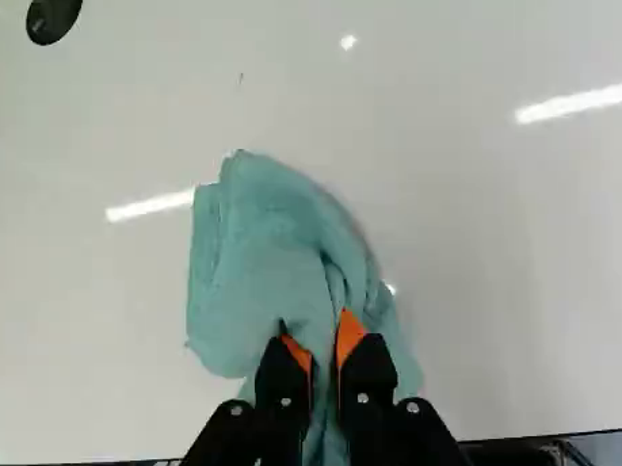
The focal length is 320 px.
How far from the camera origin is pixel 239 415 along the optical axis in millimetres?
115

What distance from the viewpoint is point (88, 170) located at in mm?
350

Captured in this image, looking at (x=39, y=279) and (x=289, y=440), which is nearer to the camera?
(x=289, y=440)

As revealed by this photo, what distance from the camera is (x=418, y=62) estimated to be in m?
0.271

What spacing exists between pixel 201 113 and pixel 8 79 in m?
0.285

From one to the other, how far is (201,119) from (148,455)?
12.24 inches

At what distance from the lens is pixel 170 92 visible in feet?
1.104

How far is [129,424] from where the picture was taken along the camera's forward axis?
28.2 cm

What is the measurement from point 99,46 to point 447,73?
14.20 inches

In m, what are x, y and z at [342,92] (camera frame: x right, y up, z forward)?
(0.026, 0.116, 0.285)

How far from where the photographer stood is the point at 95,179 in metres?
0.344

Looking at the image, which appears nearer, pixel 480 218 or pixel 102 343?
pixel 480 218

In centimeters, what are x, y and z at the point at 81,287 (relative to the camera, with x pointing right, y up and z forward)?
(-22.9, -5.6, 32.5)

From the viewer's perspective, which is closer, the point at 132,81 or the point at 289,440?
the point at 289,440

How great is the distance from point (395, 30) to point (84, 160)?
12.85 inches

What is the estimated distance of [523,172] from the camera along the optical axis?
233 millimetres

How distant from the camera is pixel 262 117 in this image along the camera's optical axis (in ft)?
0.991

